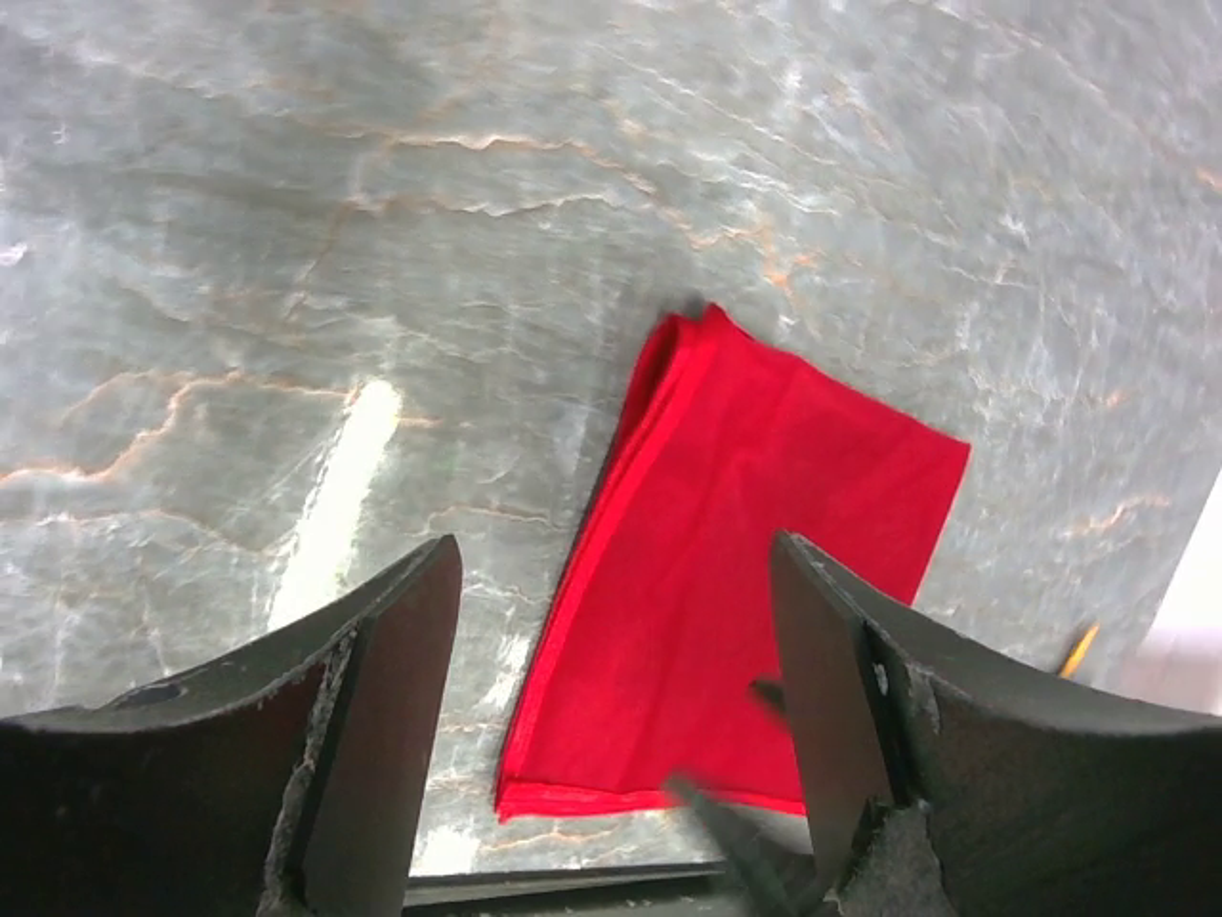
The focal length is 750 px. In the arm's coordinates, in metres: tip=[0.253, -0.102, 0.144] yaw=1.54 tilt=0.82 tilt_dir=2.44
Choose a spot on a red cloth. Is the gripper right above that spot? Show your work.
Red cloth: pixel (739, 444)
Going straight down, the gripper lands at: (399, 427)
Offset right in the picture ≈ 0.147 m
Offset up in the picture ≈ -0.024 m
Picture right, in the arm's axes = (cos(yaw), sin(yaw)) = (cos(1.54), sin(1.54)) = (0.031, 1.000)
Picture up, in the arm's axes = (-sin(yaw), cos(yaw)) = (-1.000, 0.031)
Move = offset right × picture right + offset up × picture up = 0.147 × (0.031, 1.000) + (-0.024) × (-1.000, 0.031) = (0.029, 0.146) m
Target = tip + move = (0.253, -0.102) + (0.029, 0.146) = (0.282, 0.044) m
Length of the move = √(0.029² + 0.146²) = 0.149 m
Lined up (within 0.02 m)? 0.149 ≥ 0.02, so no
